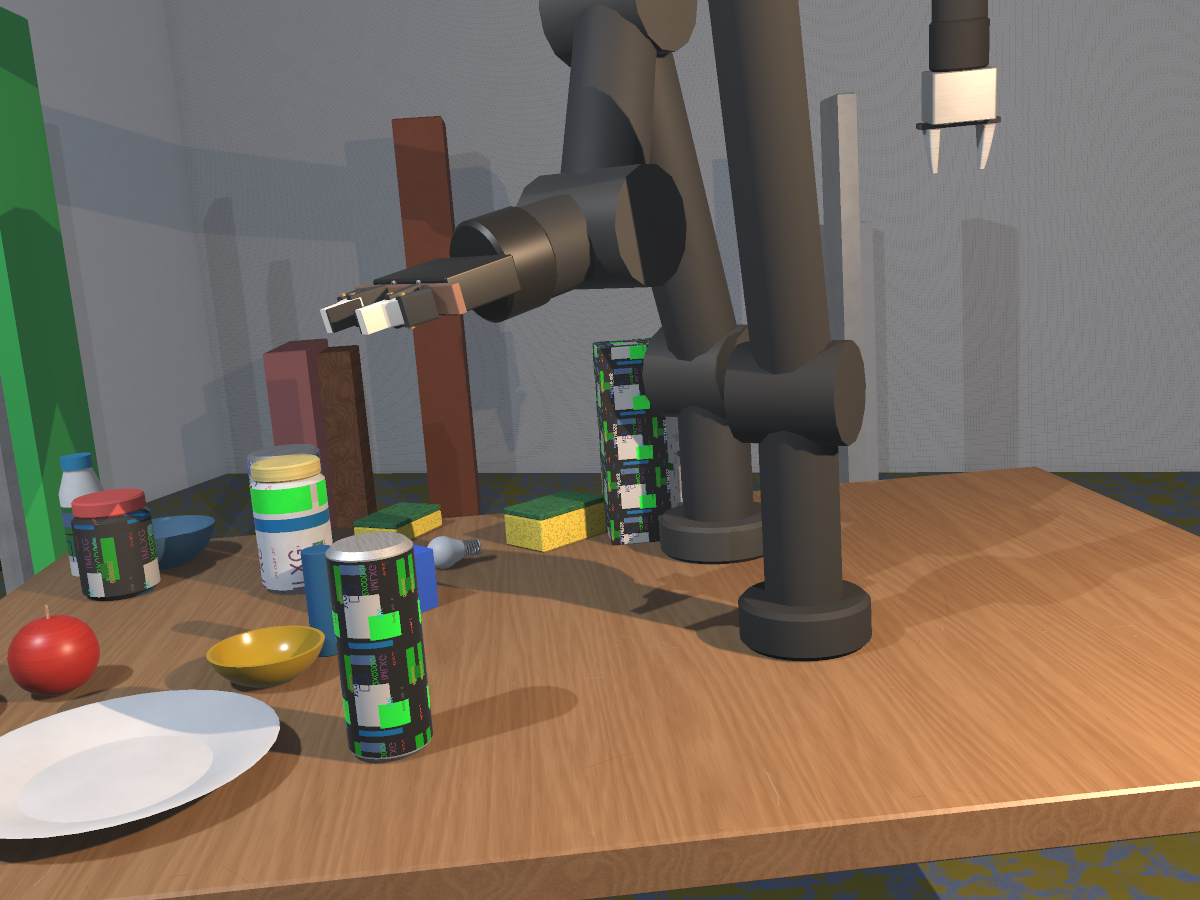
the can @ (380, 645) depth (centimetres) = 67.9
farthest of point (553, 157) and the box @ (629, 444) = point (553, 157)
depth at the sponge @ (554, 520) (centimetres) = 113.6
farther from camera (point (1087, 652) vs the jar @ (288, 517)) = jar @ (288, 517)
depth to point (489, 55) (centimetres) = 435.9
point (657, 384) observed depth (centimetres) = 106.1
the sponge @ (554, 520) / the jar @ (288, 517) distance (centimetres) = 25.9
